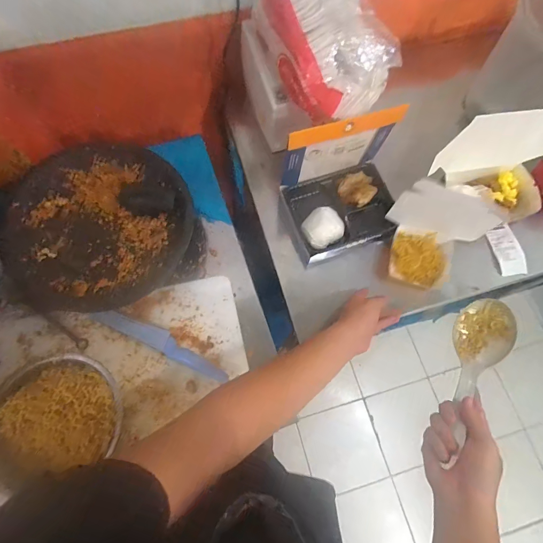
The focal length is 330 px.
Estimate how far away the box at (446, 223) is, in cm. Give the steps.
Edge pixels: (391, 278), (475, 195)
True size: about 21.4 cm
Size in the image = sqrt((475 - 391)^2 + (278 - 195)^2) = 118 px
Distance = focal length * true size / size in the image = 330 * 21.4 / 118 = 59.8 cm
